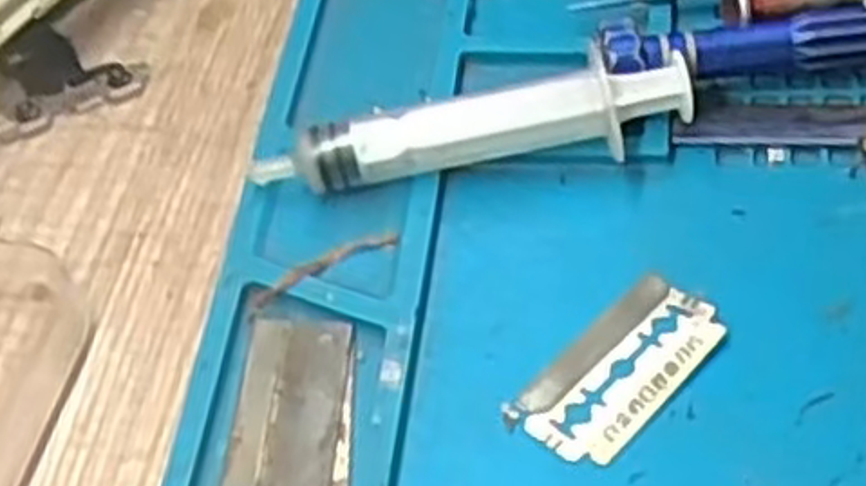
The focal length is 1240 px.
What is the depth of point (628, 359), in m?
0.23
